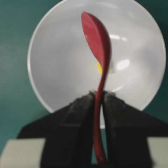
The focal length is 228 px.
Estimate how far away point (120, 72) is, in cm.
28.8
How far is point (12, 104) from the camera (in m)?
0.32
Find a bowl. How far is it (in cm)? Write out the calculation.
Pixel: (139, 45)
Edge pixels: (27, 57), (165, 53)
Span in pixels = √((165 − 27)² + (57 − 53)²) = 138 px
True span ≈ 14.9 cm
Distance = focal length × true span ÷ span in pixels = 228 × 14.9 ÷ 138 = 24.6 cm
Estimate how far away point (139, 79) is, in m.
0.27
